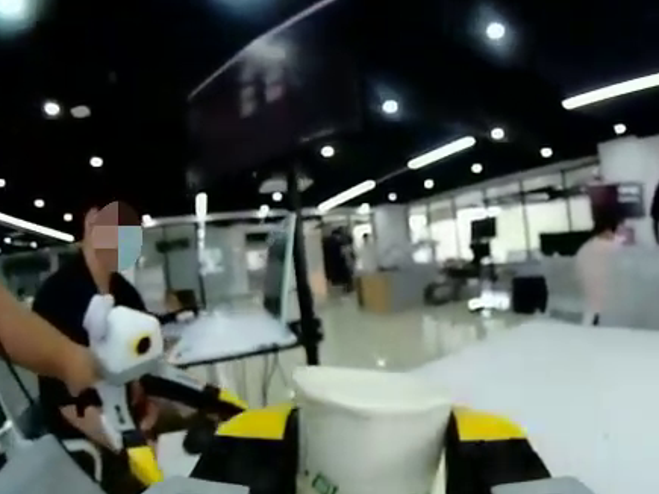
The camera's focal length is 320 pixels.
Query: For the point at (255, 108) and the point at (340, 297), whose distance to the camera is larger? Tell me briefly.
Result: the point at (340, 297)
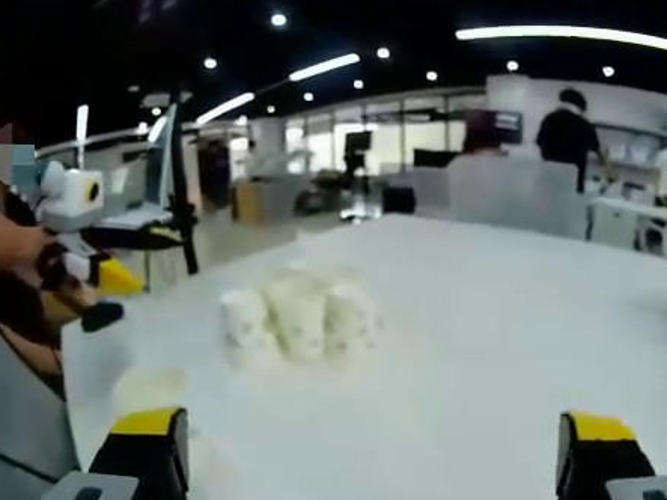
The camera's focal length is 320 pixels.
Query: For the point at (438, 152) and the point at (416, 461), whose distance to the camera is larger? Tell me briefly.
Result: the point at (438, 152)
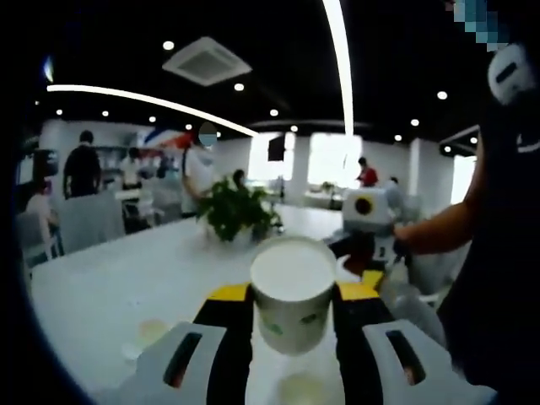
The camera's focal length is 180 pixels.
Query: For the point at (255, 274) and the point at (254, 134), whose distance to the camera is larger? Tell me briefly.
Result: the point at (254, 134)
